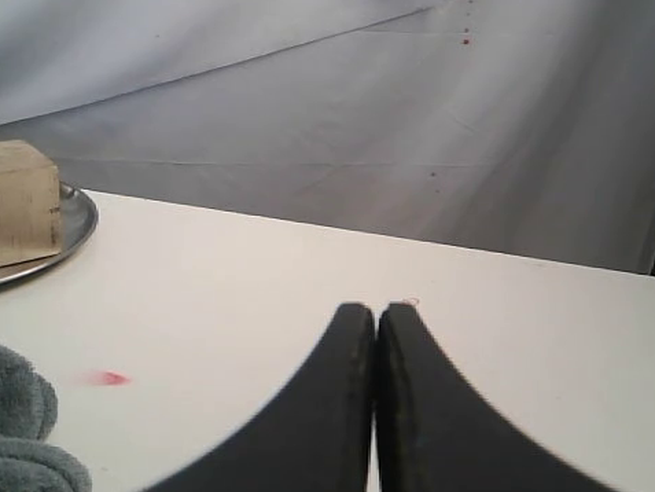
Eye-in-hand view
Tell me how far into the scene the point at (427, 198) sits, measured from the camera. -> 126.0 centimeters.
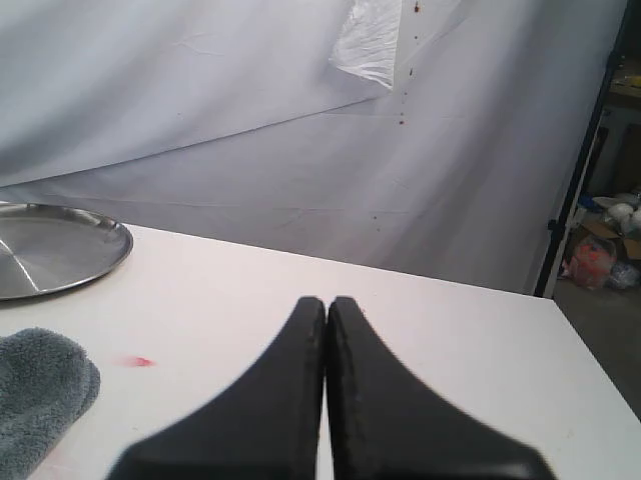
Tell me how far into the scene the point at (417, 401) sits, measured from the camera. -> 7.2 centimeters.
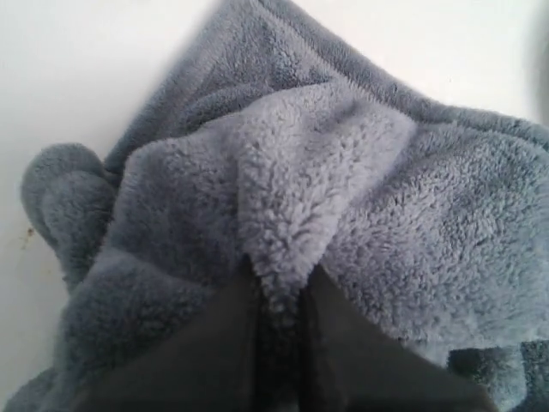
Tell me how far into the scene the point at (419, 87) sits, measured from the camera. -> 26.1 centimeters.
